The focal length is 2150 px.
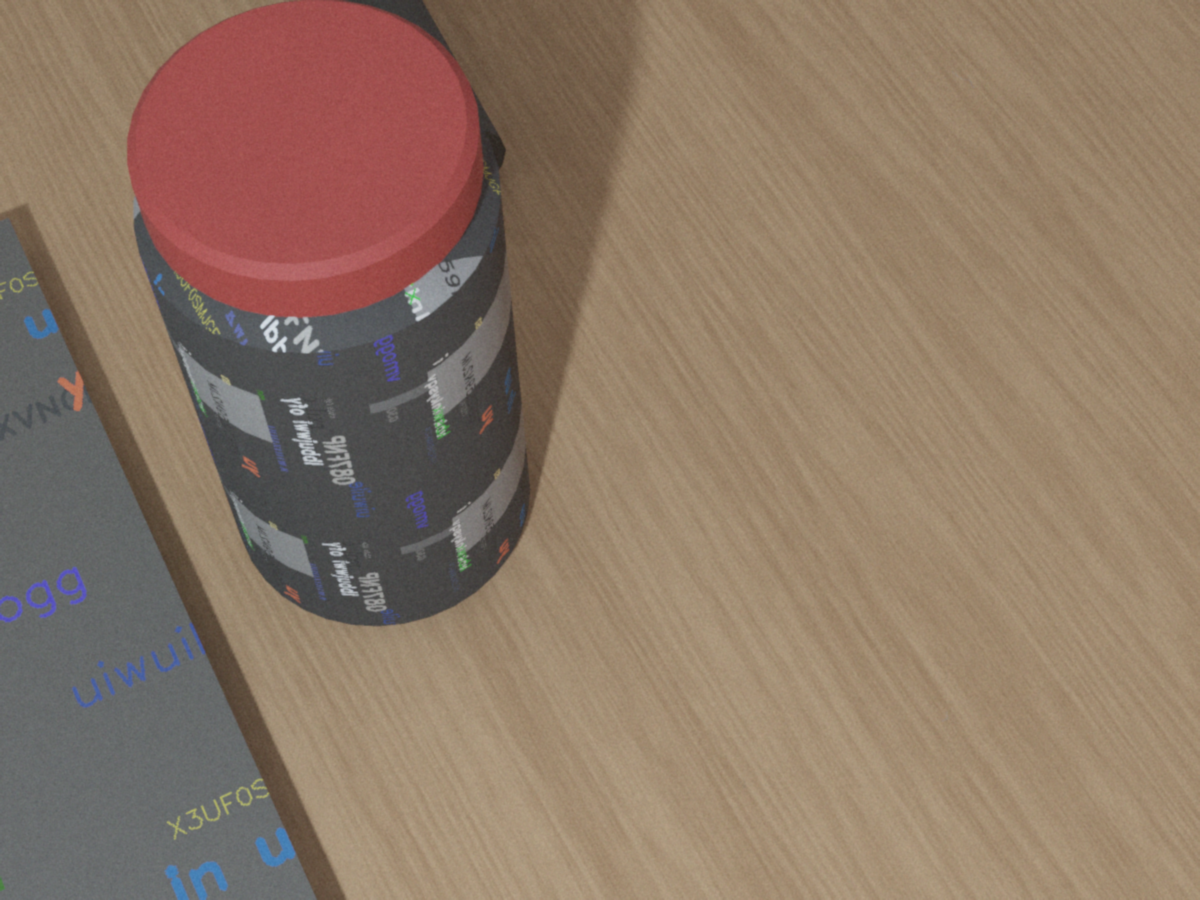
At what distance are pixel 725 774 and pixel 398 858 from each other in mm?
70

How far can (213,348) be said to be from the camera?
375 mm

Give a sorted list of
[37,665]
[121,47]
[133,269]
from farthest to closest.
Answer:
1. [121,47]
2. [133,269]
3. [37,665]

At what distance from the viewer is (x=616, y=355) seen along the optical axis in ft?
1.652

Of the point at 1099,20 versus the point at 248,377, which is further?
the point at 1099,20

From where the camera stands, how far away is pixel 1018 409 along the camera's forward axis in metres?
0.494

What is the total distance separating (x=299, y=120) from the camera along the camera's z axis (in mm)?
367

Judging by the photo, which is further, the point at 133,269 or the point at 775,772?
the point at 133,269

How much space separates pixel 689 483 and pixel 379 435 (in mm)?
110

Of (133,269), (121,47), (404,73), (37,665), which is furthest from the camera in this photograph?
(121,47)

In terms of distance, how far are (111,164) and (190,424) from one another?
0.261 feet

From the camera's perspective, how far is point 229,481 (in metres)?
0.432

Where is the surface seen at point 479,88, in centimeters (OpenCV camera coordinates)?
(-3.0, -9.1, 54.4)

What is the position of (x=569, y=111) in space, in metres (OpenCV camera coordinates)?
(-0.008, -0.085, 0.540)

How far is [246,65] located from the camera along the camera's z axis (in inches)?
14.69

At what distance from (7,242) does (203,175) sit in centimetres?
16.1

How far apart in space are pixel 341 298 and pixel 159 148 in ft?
0.134

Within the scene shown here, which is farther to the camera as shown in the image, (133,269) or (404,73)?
(133,269)

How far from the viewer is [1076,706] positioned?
0.458 m

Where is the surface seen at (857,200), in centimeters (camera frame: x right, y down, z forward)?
(6.3, -6.1, 52.4)

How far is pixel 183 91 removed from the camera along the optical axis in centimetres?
37.1

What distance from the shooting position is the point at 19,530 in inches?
18.42

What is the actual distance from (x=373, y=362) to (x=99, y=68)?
0.213 m
